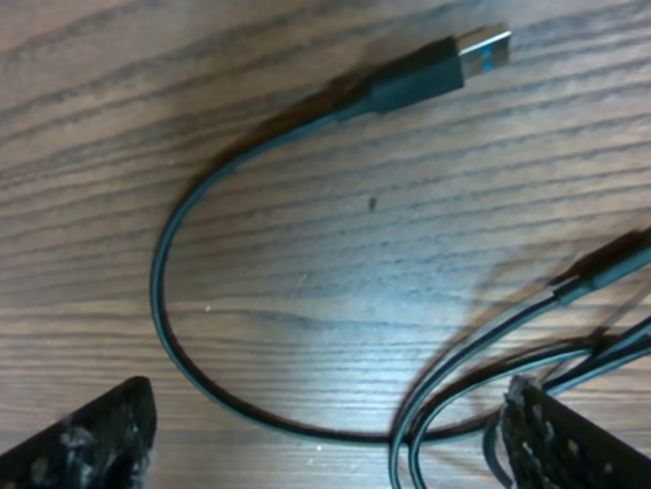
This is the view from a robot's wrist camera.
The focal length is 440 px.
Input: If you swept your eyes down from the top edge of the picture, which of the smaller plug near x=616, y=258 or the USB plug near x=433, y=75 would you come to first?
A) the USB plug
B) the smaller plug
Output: A) the USB plug
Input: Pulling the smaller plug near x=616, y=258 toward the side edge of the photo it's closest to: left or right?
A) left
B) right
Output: B) right
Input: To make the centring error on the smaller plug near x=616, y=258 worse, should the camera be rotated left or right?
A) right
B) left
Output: B) left
